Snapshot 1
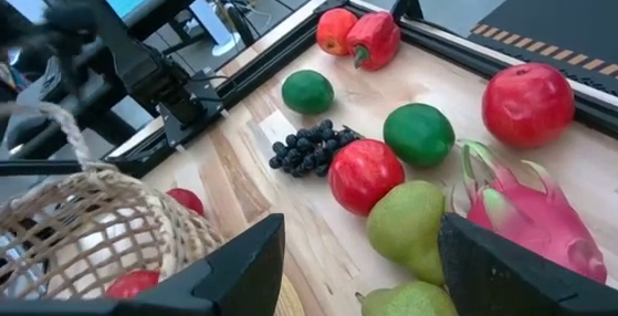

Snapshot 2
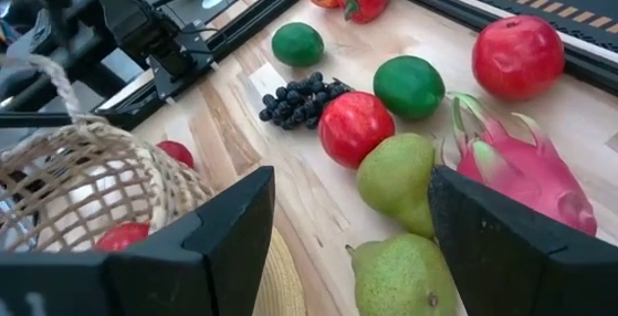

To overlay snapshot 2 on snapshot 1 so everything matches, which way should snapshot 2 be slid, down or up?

down

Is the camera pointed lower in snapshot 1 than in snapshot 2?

no

